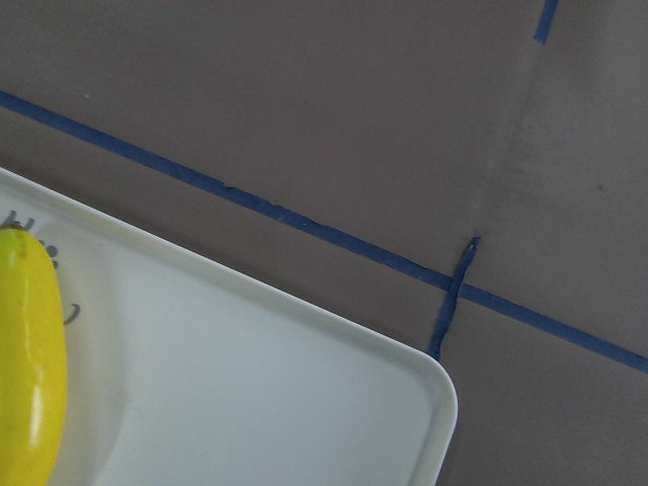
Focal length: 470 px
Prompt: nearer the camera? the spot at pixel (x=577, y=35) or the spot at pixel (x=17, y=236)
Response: It's the spot at pixel (x=17, y=236).

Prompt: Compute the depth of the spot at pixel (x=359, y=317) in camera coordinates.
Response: About 11.9 inches from the camera.

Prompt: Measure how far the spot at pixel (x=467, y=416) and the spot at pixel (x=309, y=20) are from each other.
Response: Somewhere around 11.6 inches.

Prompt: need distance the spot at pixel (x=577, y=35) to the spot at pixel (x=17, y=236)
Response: My estimate is 16.3 inches.

